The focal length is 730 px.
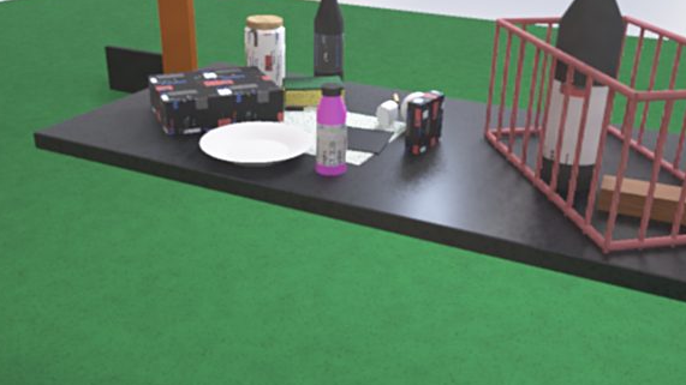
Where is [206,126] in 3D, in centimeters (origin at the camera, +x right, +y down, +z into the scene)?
(-23.3, -11.3, 124.1)

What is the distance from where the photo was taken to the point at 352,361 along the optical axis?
1791 millimetres

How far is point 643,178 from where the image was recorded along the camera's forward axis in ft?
3.592

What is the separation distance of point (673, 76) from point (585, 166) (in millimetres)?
210

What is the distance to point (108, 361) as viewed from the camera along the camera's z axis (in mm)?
1777

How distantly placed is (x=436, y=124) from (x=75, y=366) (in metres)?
1.116

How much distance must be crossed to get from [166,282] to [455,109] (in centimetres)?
111.1

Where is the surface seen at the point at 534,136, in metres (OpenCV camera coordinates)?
(0.330, -0.098, 1.252)

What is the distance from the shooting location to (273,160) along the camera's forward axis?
1.076 m

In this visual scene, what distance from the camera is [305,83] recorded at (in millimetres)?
1384

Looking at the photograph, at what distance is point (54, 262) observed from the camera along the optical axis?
2201 mm

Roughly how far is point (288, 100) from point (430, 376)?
790 mm

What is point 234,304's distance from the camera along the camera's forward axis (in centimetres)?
201.2

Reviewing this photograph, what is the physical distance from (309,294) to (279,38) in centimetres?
88.4

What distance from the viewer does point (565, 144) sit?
40.39 inches

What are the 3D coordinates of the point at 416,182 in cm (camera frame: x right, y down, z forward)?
(10.7, -1.4, 106.4)

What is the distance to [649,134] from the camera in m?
1.268
